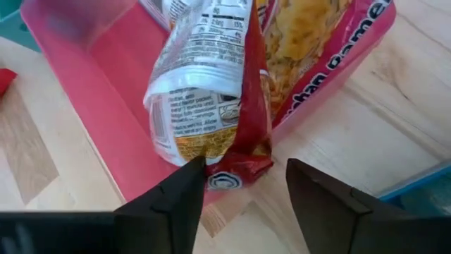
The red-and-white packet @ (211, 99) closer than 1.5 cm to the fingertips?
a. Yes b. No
b. No

